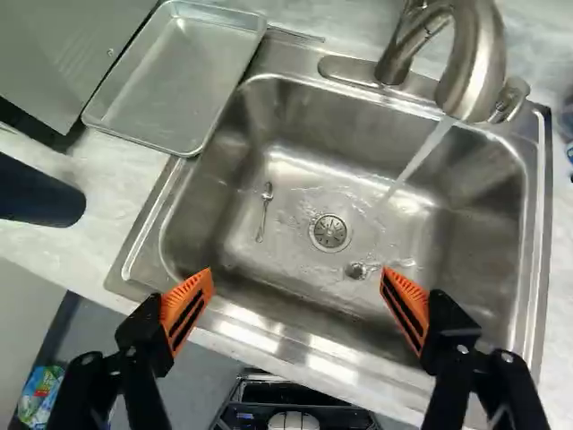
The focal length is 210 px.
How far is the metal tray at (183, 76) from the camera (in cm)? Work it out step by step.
Real size ≈ 21.4 cm
Endpoints: (129, 47), (227, 99)
Apparent size = sqrt((227 - 129)^2 + (99 - 47)^2) = 111 px
Distance = focal length * real size / apparent size = 210 * 21.4 / 111 = 40.5 cm
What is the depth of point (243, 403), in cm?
75.6
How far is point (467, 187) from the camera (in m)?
0.42
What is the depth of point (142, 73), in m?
0.40
